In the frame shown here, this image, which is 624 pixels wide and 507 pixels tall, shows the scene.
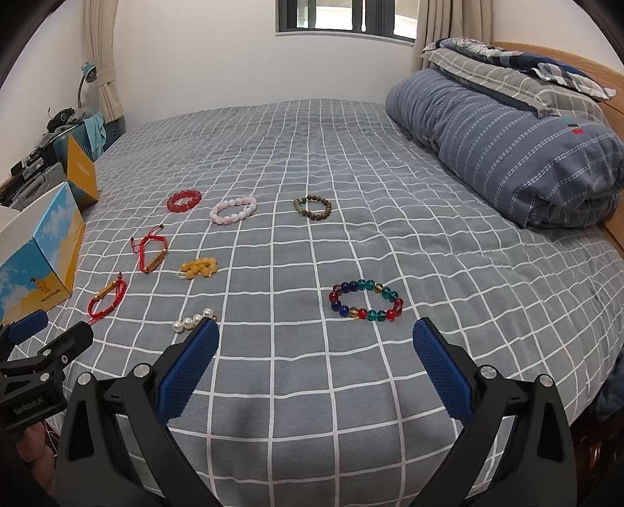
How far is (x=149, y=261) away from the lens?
26.9 centimetres

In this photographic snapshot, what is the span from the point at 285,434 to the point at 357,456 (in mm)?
55

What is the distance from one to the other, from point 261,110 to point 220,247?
925mm

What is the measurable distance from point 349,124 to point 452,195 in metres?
0.585

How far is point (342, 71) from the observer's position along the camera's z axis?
3.019 feet

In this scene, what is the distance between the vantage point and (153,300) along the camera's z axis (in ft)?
0.740

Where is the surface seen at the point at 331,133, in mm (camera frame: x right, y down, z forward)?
(44, -418, 760)

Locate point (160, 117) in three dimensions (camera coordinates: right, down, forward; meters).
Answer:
(-0.889, -0.769, 0.969)

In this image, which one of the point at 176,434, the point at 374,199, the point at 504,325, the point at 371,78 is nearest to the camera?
the point at 176,434

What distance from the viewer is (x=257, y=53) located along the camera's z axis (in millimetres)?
831

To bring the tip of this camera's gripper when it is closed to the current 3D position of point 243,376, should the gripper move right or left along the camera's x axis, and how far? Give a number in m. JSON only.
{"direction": "left", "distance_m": 0.063}

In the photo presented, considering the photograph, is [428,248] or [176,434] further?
[428,248]

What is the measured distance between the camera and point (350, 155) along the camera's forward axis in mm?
586

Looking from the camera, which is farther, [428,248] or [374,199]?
[374,199]

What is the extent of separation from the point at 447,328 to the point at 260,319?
0.187 m

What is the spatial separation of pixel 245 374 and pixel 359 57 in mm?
1289

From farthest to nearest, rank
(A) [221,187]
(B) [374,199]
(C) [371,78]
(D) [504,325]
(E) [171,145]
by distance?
(C) [371,78] > (E) [171,145] > (A) [221,187] > (B) [374,199] > (D) [504,325]

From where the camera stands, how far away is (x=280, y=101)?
101.3 cm

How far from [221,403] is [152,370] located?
0.122 metres

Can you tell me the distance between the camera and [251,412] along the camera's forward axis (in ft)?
0.492

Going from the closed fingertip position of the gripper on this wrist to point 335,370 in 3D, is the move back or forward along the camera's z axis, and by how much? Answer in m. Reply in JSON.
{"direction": "forward", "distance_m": 0.054}

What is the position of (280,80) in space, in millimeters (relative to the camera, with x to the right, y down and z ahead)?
(-188, -848, 938)

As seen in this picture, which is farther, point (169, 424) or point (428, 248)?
point (428, 248)

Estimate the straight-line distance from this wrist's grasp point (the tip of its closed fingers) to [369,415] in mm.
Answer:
95

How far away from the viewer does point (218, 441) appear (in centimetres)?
12.7

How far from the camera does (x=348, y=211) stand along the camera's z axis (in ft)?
1.172

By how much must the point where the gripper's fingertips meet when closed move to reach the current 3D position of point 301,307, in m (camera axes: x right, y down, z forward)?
(-0.018, 0.016, 0.105)
